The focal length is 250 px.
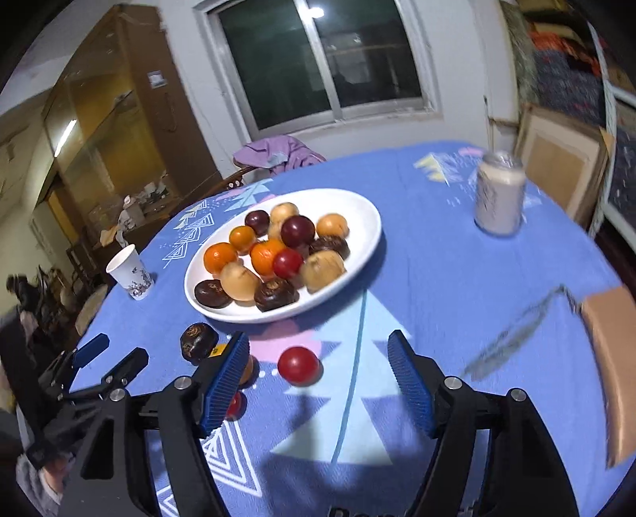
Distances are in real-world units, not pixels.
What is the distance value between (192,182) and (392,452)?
1.435 meters

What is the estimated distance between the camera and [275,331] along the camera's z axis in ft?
0.764

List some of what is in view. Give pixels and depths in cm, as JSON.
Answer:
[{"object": "red tomato", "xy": [298, 365], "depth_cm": 17.2}]

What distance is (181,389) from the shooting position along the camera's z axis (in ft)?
0.219

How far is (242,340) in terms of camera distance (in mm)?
107

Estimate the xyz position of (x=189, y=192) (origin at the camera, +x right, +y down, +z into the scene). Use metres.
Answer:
(-0.711, -0.431, 1.155)

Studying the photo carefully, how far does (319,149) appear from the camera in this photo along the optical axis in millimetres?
1281

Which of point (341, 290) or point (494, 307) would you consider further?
point (341, 290)

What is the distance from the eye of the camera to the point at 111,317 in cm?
33.8

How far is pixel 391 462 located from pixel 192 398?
0.132m

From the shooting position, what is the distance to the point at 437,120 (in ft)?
3.405

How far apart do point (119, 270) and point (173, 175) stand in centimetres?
97.0

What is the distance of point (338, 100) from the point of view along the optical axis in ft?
3.799

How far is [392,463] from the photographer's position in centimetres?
11.8

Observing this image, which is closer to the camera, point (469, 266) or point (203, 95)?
point (469, 266)

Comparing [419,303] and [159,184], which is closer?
[419,303]

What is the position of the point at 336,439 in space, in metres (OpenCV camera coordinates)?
(0.012, 0.118, 0.142)

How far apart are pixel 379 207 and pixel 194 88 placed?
146.6cm
